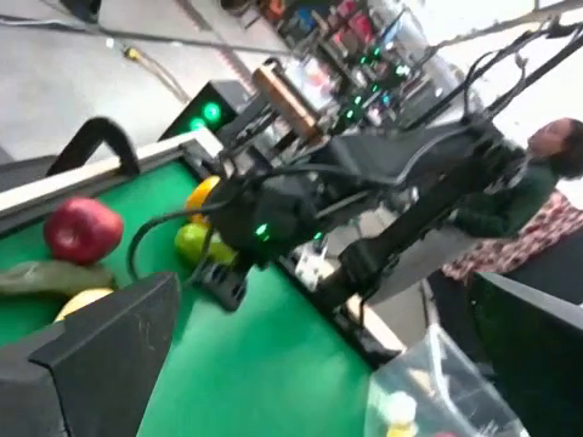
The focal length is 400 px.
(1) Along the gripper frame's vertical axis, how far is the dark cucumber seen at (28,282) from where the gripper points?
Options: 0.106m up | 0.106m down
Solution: 0.106m down
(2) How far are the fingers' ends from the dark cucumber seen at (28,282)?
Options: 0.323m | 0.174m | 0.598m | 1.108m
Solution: 0.323m
